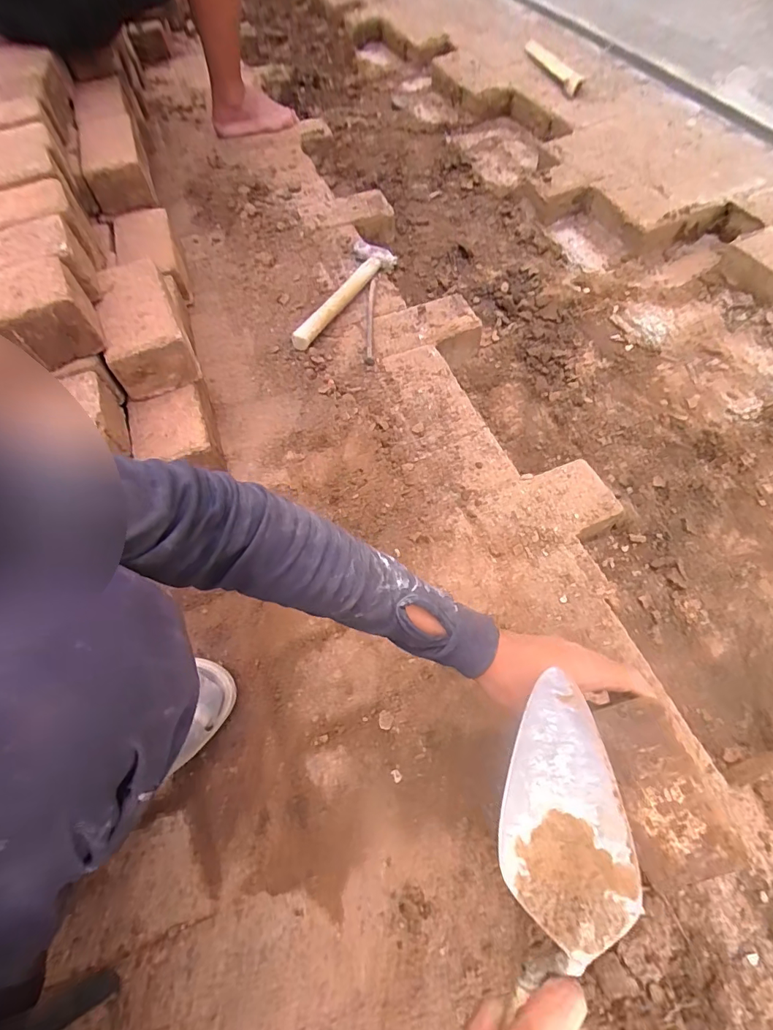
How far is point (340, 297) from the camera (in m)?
0.854
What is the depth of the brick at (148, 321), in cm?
67.6
